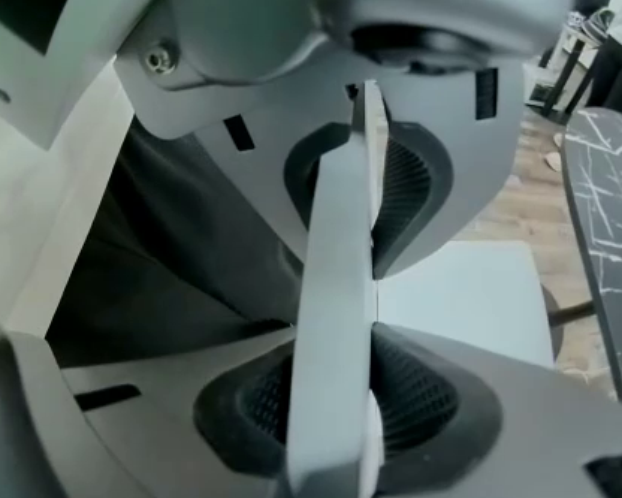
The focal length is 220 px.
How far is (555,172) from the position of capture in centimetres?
84.7

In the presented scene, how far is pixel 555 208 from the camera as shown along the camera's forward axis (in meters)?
0.787

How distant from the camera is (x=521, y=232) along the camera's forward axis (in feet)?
2.629

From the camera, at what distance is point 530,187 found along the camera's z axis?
861 millimetres

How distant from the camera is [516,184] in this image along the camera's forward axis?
88.8 centimetres

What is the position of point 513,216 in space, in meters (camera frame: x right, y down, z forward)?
(0.985, -0.135, 0.836)

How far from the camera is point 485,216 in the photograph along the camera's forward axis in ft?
2.856

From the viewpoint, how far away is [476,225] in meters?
0.866

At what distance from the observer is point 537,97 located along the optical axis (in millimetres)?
976

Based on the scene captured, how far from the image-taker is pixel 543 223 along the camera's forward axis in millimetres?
783
